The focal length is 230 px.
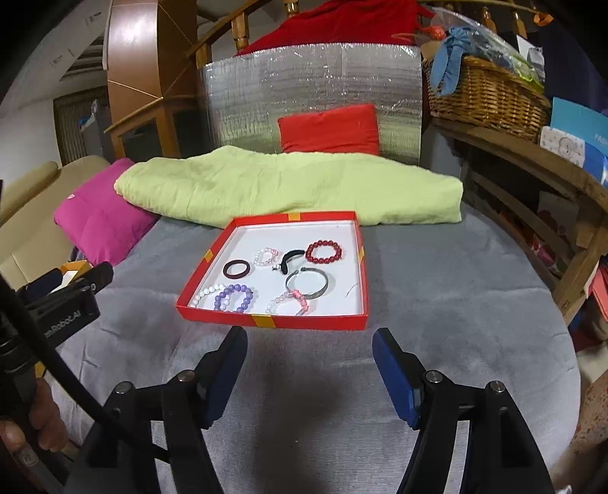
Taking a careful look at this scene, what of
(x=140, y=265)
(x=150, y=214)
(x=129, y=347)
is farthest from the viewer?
(x=150, y=214)

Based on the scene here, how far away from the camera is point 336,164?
0.539 m

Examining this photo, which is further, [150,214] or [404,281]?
[150,214]

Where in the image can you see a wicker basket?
[486,95]

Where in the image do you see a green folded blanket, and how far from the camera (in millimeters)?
[289,186], 499 millimeters

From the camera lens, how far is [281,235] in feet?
1.506

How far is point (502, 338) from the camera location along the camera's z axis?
0.759 feet

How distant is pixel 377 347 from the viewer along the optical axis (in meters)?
0.110

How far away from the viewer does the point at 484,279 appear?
323mm

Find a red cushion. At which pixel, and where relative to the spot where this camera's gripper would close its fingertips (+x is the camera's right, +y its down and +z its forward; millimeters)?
(331, 129), offset (92, -592, 689)

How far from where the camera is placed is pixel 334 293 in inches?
12.88

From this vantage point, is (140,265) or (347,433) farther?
(140,265)

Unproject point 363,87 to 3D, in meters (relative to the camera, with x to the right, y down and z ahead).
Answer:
(0.232, -0.749, 0.735)

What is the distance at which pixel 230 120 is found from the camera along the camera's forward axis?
0.897m

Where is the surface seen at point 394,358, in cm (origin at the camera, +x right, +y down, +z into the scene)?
(3.6, 3.8, 8.8)

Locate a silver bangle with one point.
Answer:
(307, 285)

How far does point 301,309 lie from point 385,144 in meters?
0.885

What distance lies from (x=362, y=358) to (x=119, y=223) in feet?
2.165

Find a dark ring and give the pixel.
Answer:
(236, 269)

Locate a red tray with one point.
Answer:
(274,322)

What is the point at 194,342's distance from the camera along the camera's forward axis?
28.0 cm

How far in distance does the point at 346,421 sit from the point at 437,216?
447 millimetres

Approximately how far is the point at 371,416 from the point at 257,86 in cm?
114.6
